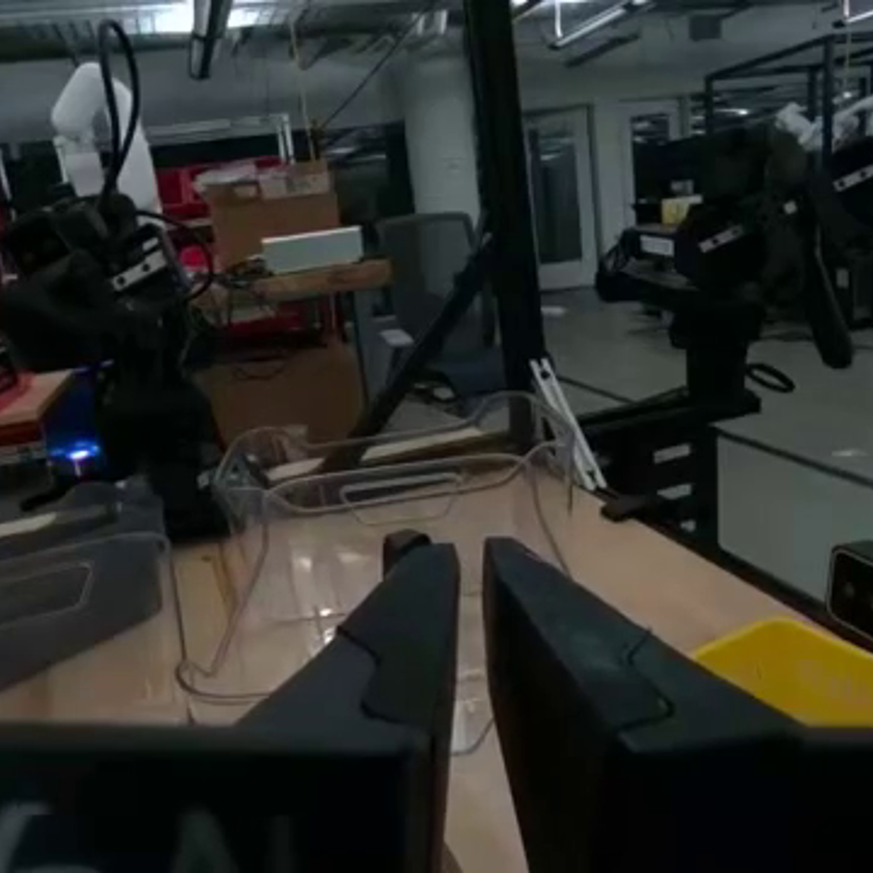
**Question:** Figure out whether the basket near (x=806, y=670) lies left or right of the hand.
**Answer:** right

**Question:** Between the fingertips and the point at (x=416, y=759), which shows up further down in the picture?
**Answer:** the point at (x=416, y=759)

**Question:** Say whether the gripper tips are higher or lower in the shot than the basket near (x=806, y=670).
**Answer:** higher

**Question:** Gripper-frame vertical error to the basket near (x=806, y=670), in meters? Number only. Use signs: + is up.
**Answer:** -0.163

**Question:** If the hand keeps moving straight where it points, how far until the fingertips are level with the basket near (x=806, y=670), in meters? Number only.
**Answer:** 0.203

